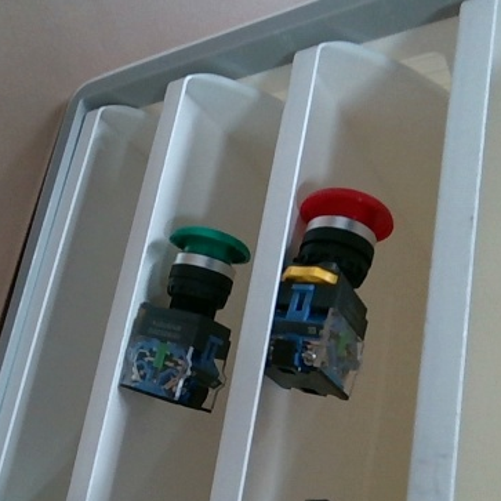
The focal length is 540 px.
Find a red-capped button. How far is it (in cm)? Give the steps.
Position in the image: (338, 202)
Endpoints: (305, 199), (392, 221)
Size in pixels = √((392 − 305)² + (221 − 199)²) = 90 px
Actual size ≈ 3.3 cm
Distance from the camera = focal length × actual size ÷ size in pixels = 540 × 3.3 ÷ 90 = 19.8 cm
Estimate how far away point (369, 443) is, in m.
0.230
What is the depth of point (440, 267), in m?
0.165
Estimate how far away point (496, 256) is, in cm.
24.8
